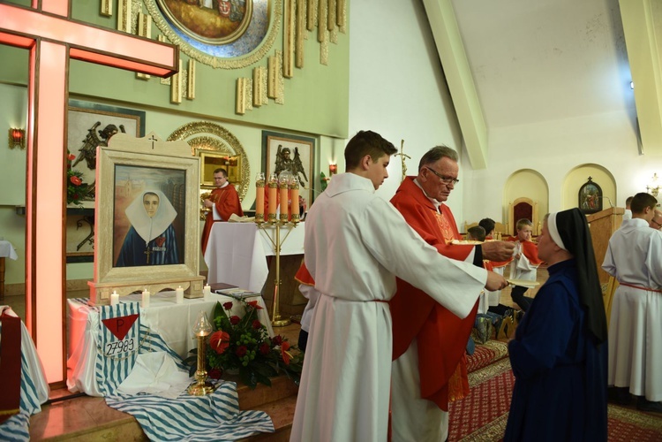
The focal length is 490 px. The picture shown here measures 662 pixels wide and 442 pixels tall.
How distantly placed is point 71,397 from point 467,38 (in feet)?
44.9

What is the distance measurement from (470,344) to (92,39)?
12.9 ft

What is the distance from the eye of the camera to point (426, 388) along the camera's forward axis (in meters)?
2.51

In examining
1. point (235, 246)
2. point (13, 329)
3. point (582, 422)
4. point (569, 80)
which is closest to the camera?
point (582, 422)

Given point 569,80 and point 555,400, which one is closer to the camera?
point 555,400

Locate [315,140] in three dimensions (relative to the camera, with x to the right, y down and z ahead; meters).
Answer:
(-0.34, -1.77, 10.83)

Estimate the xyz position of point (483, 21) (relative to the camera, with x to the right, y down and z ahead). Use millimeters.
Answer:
(4080, -5333, 13250)

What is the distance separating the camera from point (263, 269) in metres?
5.23

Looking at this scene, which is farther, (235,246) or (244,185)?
(244,185)

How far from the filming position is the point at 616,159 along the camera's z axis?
12.9 meters

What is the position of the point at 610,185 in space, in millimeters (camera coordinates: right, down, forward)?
(7420, -949, 13133)

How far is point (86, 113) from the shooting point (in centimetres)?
779

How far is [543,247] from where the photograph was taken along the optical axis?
231 centimetres

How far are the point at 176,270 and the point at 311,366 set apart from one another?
176 centimetres

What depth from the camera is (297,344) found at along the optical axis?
471 centimetres

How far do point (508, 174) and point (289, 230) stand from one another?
10944 millimetres

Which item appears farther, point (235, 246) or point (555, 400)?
point (235, 246)

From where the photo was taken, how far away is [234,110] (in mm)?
9250

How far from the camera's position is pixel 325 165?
35.9 ft

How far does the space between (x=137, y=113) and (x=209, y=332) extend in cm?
613

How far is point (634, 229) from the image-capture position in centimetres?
427

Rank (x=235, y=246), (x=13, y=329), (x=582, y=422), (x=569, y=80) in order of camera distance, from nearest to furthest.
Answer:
1. (x=582, y=422)
2. (x=13, y=329)
3. (x=235, y=246)
4. (x=569, y=80)

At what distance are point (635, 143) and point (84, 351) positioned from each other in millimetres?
13606
